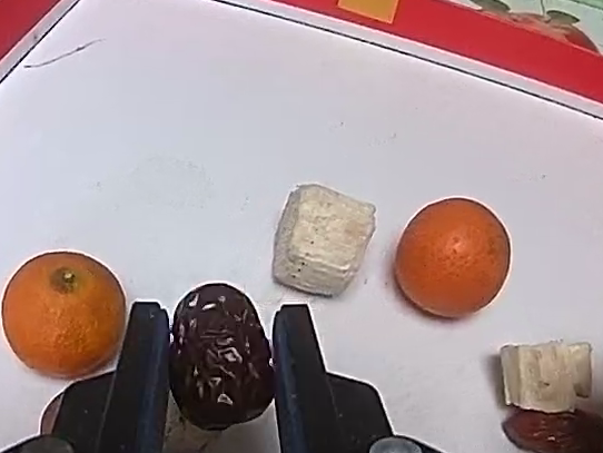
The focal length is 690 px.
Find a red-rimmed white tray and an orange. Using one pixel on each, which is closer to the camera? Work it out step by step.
Red-rimmed white tray: at (137, 108), depth ≈ 24.1 cm
Orange: at (452, 258), depth ≈ 17.0 cm
Comparison: 17.0 < 24.1
Closer: orange
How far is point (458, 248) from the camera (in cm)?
17.0
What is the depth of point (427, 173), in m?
0.231
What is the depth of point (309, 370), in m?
0.096
